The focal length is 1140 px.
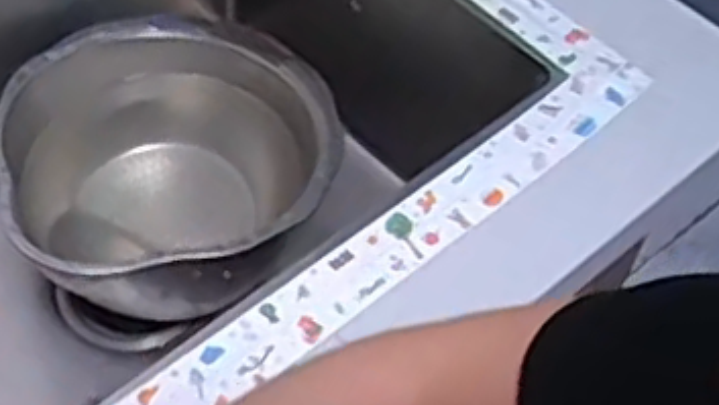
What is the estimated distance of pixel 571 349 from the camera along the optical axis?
403 mm

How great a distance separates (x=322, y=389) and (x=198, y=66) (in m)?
0.430

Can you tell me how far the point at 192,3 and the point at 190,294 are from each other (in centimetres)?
32.3

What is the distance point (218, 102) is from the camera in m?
0.794

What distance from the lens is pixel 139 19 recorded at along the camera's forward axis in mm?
806

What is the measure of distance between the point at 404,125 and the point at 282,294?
0.401m

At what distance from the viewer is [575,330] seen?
405 millimetres

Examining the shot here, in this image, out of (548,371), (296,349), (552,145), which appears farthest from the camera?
(552,145)

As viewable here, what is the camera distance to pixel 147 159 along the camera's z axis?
0.817 meters

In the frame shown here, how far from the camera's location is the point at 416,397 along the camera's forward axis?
0.426m

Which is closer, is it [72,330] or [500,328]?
[500,328]

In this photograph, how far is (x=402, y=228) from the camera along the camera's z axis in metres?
0.618

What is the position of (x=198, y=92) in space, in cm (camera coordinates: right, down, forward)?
(-11.3, -7.8, 79.5)

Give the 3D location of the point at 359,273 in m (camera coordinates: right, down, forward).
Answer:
(0.000, 0.037, 0.598)

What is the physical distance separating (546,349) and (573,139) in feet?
0.916

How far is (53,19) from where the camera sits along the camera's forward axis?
2.571ft

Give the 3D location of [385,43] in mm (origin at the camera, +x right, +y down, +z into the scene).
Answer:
(20, -120, 862)

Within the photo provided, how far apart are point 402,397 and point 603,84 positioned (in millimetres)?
329

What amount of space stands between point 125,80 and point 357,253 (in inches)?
11.03

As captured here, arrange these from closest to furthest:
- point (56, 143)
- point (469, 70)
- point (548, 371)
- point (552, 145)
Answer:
point (548, 371), point (552, 145), point (56, 143), point (469, 70)

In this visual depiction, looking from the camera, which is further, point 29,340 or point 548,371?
point 29,340

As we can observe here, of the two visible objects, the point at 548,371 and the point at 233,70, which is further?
the point at 233,70

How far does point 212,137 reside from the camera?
0.798 m
